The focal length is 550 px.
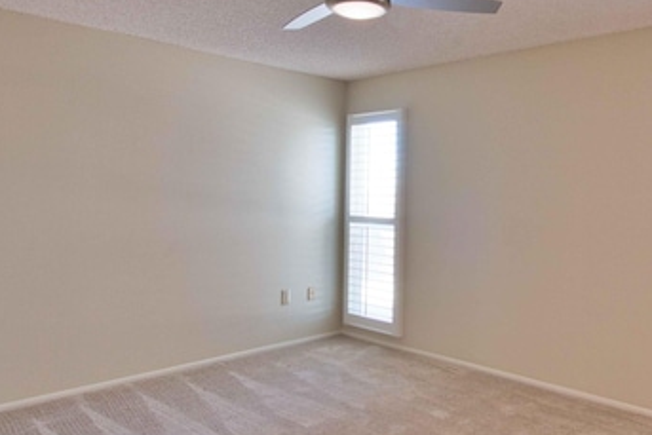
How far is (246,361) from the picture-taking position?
4.37 m

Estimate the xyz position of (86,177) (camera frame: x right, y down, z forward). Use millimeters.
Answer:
(-1489, -267, 3814)

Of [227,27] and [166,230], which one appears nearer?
[227,27]

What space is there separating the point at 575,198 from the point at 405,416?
172 centimetres

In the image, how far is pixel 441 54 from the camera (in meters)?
3.87

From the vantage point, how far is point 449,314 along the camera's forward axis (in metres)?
4.17

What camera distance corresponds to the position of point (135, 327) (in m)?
4.05

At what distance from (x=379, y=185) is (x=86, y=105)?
221 centimetres

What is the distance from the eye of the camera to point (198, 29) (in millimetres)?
3608

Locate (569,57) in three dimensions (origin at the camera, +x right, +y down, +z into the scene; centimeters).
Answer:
(159, -105, 336)

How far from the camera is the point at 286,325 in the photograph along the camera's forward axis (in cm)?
478

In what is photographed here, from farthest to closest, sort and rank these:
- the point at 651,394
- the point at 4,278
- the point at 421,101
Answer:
the point at 421,101 → the point at 4,278 → the point at 651,394

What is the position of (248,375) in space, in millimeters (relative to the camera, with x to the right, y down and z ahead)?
(-510, 1096, 4059)

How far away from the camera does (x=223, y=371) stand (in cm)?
416

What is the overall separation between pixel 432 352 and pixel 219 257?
1800 millimetres

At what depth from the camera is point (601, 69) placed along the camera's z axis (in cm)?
320

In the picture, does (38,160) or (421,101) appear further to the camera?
(421,101)

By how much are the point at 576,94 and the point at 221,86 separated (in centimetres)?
259

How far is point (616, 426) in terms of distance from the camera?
115 inches

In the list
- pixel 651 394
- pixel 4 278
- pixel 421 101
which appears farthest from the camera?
pixel 421 101

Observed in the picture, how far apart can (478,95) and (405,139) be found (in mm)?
753

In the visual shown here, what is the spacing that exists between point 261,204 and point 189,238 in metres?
0.64
